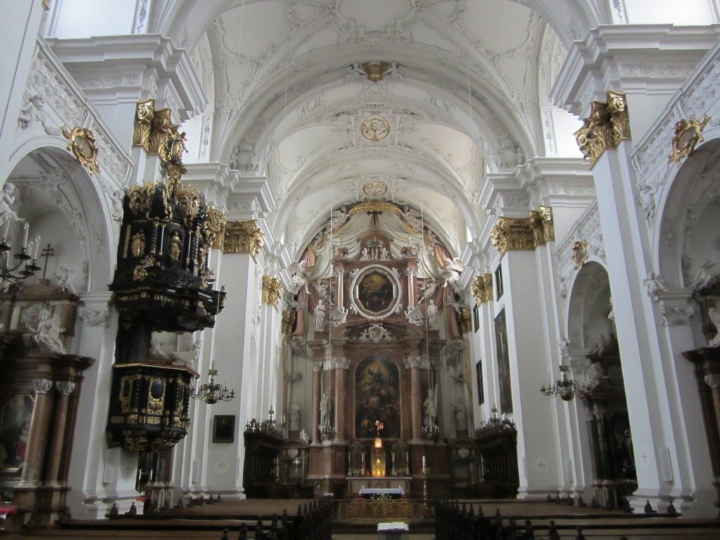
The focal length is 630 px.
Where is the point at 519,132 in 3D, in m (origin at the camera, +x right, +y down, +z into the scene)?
(4.15, -3.57, 16.27)

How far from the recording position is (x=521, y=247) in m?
15.8

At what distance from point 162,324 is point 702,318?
7808mm

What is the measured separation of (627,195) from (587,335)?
461 cm

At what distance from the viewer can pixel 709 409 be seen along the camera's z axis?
325 inches

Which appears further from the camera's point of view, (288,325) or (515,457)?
(288,325)

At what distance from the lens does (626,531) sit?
635 centimetres

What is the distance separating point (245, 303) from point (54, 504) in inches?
311

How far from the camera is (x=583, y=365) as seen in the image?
13297 mm

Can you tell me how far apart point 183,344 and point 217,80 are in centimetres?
683

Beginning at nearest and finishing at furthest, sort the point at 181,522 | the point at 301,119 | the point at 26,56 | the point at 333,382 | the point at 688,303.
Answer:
the point at 26,56, the point at 181,522, the point at 688,303, the point at 301,119, the point at 333,382

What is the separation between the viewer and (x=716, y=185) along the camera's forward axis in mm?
8641

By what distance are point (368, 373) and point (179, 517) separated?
14.6 meters

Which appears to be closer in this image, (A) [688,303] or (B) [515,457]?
(A) [688,303]

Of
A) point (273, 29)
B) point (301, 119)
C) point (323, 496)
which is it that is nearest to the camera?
point (323, 496)

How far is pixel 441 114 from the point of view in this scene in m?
18.2

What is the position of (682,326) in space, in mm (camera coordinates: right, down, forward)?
(4508, 791, 8758)

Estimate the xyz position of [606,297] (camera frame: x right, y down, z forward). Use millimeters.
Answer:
(5266, 593, 13383)

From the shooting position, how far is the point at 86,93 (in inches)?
398

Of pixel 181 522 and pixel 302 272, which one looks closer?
pixel 181 522

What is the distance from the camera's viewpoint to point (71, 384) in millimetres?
8484

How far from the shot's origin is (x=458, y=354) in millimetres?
23797

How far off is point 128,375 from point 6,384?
5.35 ft
